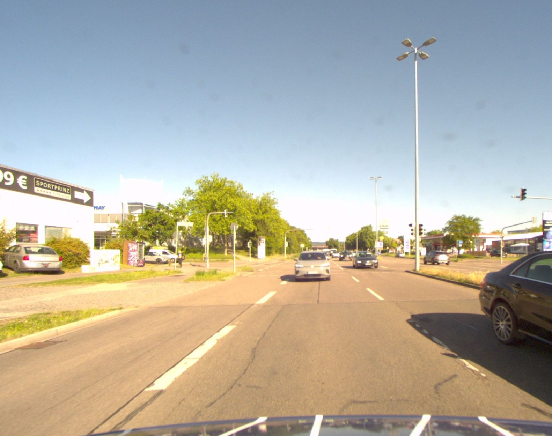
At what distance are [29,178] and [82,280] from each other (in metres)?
11.0

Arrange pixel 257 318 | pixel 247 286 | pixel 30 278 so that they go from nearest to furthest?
pixel 257 318 → pixel 247 286 → pixel 30 278

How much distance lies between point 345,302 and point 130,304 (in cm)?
707

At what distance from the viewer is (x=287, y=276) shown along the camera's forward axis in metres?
21.2

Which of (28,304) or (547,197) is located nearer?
(28,304)

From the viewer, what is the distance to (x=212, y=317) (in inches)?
331

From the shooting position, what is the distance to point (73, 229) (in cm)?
2730

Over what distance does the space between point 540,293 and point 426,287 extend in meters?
8.58

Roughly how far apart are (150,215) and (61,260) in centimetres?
3591

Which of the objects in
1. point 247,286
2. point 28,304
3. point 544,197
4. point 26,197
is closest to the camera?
point 28,304

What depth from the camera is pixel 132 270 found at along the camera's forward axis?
2438 cm

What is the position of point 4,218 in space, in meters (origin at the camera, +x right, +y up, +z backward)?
(-16.23, -0.22, -22.06)

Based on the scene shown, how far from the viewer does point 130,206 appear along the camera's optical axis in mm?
66561

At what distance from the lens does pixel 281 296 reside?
12.0 metres

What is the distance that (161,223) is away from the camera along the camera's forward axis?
56.2 meters

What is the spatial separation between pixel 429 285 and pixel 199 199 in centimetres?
6253

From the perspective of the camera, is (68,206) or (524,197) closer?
(524,197)

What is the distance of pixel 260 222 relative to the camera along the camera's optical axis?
6668 cm

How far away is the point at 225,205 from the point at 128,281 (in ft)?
136

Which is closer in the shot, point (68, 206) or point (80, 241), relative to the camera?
point (80, 241)

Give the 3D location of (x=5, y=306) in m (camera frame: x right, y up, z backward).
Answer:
(-7.74, -2.66, -10.22)

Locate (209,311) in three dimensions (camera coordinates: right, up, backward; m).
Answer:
(-1.84, -2.74, -9.26)

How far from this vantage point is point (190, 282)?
1751 centimetres
